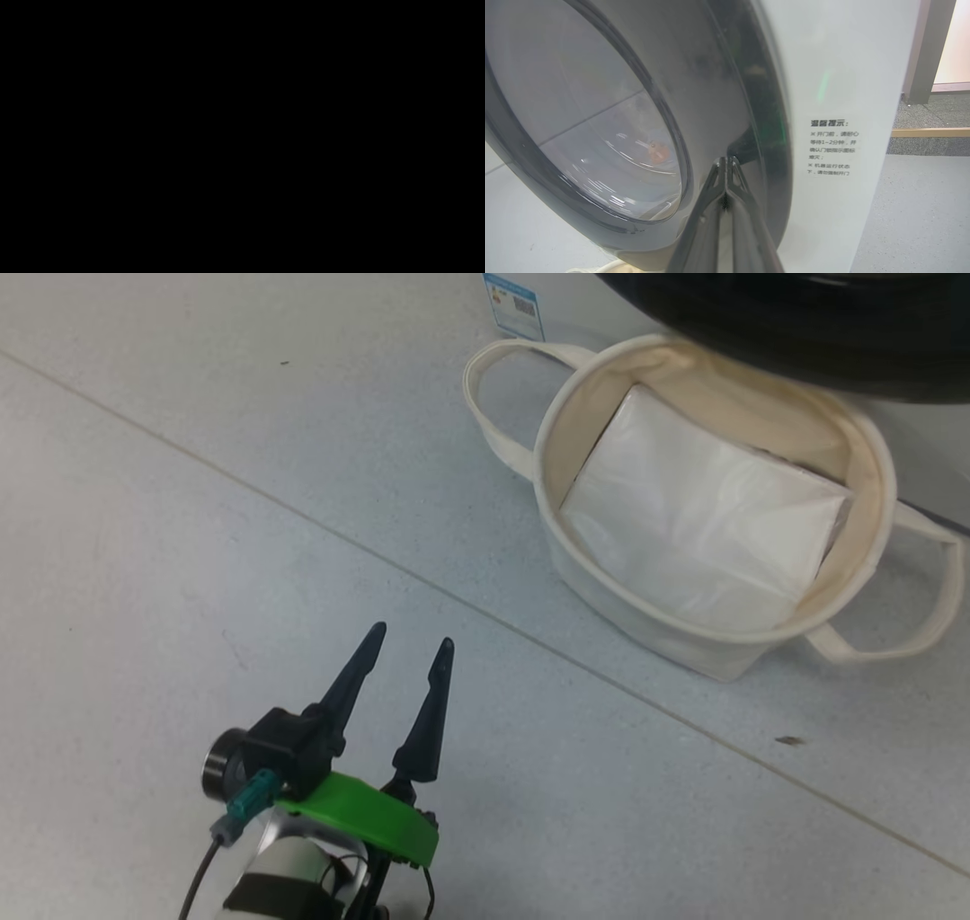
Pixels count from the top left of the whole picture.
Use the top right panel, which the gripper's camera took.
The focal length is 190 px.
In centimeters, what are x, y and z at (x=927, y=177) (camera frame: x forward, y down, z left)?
(59.7, 14.0, -68.9)

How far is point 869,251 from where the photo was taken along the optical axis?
0.46 meters

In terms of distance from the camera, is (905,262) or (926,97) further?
(926,97)

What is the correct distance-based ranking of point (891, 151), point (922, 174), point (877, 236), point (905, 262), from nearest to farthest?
point (905, 262)
point (877, 236)
point (922, 174)
point (891, 151)

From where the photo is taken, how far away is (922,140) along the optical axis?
25.61 inches

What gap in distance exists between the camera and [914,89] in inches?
30.22

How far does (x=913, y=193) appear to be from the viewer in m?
0.56

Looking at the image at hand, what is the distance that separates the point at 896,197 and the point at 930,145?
28.2 centimetres

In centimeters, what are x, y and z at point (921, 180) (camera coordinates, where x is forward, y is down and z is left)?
(59.6, 15.0, -66.6)

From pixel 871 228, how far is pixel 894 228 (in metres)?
0.06

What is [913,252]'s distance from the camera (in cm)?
43.3

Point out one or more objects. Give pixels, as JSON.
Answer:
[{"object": "printed notice", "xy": [831, 148]}]

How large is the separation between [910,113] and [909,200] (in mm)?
393

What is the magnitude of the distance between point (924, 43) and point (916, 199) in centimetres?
60.9

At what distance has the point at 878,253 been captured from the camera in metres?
0.45

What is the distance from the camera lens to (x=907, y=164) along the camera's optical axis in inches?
26.12

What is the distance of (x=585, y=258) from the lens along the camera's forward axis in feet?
2.10

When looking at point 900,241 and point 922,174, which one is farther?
point 922,174
